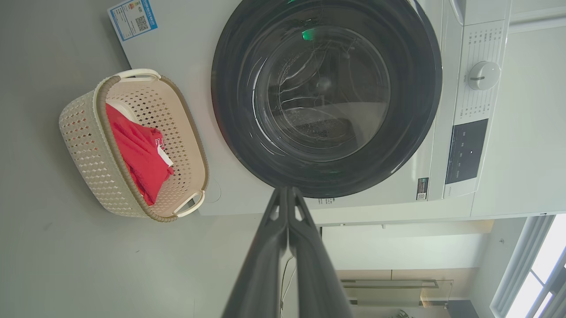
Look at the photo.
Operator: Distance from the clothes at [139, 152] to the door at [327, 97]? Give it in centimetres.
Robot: The distance of the door at [327, 97] from the clothes at [139, 152] is about 42 cm.
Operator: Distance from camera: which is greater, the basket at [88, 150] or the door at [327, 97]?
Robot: From the camera's viewpoint, the farther of the basket at [88, 150] and the door at [327, 97] is the door.
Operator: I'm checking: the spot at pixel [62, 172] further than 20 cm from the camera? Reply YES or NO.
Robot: YES
